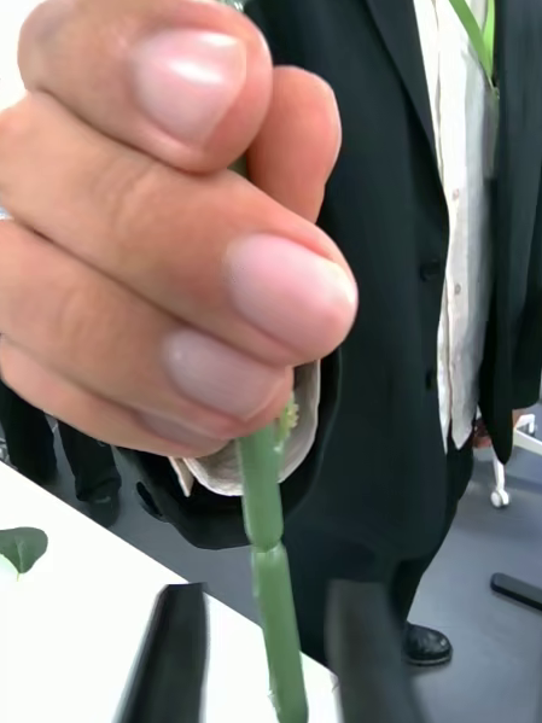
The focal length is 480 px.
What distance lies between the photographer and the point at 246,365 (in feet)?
0.29

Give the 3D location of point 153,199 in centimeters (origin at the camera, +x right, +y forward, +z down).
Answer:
(-2.0, 8.0, -2.7)

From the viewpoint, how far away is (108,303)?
3.51 inches

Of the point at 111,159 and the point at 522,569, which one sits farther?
the point at 522,569

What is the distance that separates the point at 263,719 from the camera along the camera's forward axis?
410 millimetres

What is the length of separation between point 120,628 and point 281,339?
1.698ft

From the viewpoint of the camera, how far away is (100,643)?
0.47 m

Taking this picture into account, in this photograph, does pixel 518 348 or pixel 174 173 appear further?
pixel 518 348

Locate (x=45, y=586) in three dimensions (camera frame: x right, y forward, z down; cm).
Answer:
(-25.9, 53.3, 25.8)

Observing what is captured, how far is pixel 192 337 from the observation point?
0.289 feet

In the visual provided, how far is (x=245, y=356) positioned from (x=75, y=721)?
47.4cm

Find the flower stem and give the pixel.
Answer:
[272,577]

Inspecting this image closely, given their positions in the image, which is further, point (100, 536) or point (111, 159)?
point (100, 536)

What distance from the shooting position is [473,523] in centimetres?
174.0

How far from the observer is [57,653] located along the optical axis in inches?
18.08

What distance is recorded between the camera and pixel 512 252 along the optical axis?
1.561ft

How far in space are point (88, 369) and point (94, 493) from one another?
1848mm
